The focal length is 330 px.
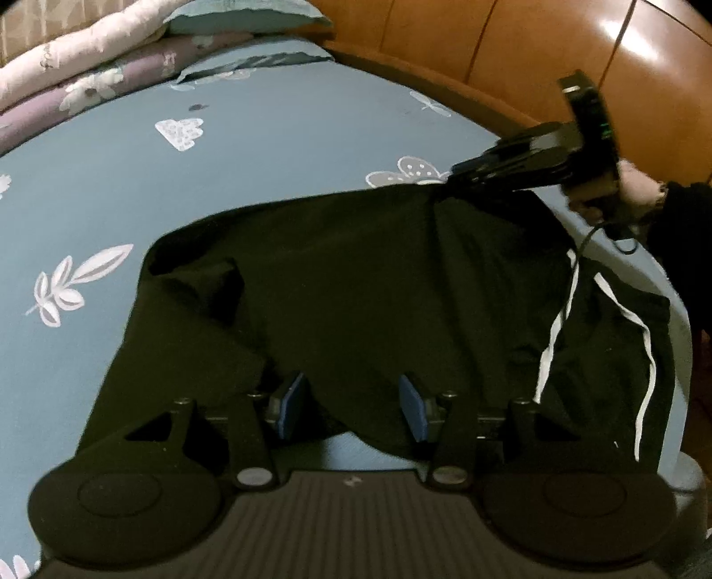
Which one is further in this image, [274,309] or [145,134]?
[145,134]

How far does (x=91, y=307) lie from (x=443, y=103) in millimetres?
691

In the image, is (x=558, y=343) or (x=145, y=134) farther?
(x=145, y=134)

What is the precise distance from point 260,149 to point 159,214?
0.156 m

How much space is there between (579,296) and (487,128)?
0.451 metres

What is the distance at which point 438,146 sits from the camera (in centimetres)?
44.8

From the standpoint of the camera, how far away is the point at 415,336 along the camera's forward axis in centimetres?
22.1

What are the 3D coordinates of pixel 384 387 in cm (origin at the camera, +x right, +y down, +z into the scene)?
(1.8, 5.2, 19.6)

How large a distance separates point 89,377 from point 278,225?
19.2 cm

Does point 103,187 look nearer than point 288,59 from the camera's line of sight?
Yes

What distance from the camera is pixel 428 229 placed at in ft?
0.959

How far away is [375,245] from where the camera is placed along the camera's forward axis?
27.0 cm

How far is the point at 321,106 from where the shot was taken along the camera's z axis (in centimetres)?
48.3

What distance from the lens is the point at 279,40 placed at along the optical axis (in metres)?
0.637

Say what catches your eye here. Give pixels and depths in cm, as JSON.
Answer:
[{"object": "black garment", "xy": [356, 290], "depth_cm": 24.1}, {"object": "blue patterned bedsheet", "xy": [266, 156], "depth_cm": 35.7}]

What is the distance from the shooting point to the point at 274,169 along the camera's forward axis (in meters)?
0.341

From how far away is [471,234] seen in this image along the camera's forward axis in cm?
29.0

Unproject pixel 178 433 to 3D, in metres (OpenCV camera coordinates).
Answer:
(-0.044, 0.033, 0.071)
